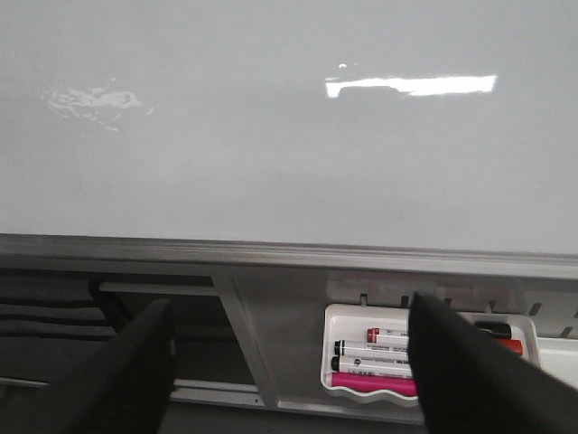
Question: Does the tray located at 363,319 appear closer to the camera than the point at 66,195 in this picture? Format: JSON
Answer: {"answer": false}

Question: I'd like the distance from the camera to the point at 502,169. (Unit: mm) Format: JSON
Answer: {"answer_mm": 301}

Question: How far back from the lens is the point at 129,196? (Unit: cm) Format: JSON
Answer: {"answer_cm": 35.4}

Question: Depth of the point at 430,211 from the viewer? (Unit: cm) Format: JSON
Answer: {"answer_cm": 31.6}

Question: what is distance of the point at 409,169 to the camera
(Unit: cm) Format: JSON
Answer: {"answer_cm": 31.1}

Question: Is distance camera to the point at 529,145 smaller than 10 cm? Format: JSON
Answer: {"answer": false}

